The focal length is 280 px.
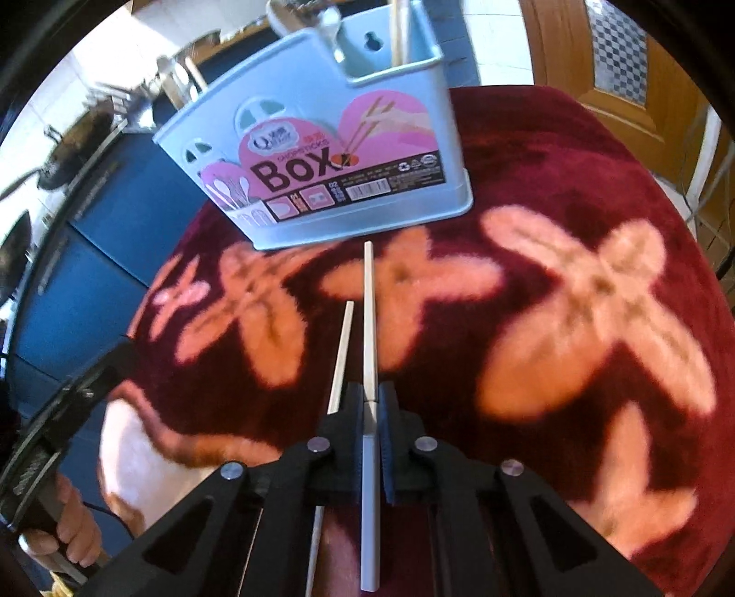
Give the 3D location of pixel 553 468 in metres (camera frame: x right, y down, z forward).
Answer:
(0.073, 0.059, 0.082)

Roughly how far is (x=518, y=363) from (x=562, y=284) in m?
0.052

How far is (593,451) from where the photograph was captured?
0.077 metres

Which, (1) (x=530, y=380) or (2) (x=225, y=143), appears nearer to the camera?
(1) (x=530, y=380)

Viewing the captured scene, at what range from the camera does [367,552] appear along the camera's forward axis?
0.259 ft

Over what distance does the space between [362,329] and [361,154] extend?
0.320ft

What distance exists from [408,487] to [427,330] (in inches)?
3.14

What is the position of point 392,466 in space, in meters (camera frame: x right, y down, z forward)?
(0.007, 0.044, 0.075)

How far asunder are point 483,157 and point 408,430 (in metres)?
0.217

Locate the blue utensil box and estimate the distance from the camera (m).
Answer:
(322, 115), 0.116 m

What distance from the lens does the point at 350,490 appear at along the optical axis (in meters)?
0.065

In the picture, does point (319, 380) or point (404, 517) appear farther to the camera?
point (319, 380)

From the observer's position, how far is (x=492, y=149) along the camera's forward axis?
195 mm

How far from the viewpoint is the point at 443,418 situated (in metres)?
0.111

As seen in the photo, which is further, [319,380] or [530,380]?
[319,380]

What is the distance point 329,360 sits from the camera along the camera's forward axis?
144 mm

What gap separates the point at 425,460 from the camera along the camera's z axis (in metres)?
0.074

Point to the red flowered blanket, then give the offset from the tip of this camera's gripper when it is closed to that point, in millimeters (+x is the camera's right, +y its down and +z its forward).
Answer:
(574,152), offset (180, -183, 34)

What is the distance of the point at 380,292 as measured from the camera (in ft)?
0.509
